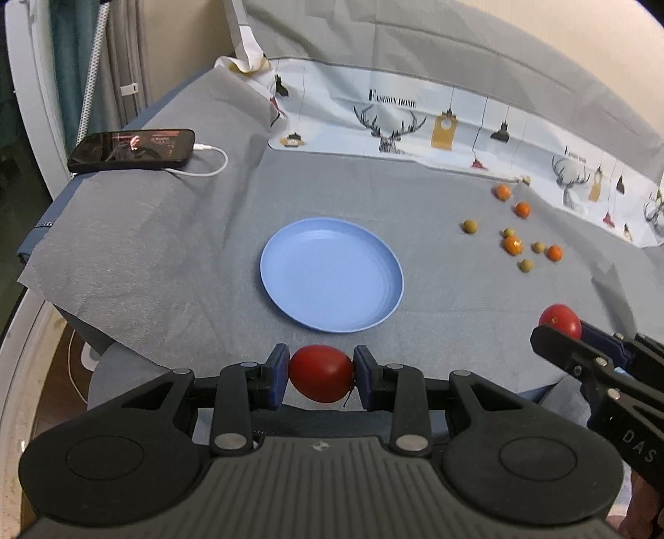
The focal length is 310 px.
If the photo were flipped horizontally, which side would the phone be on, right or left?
Right
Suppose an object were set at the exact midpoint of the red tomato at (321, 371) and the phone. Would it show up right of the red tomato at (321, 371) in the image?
No
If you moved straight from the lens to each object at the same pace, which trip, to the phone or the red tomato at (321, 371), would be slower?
The phone
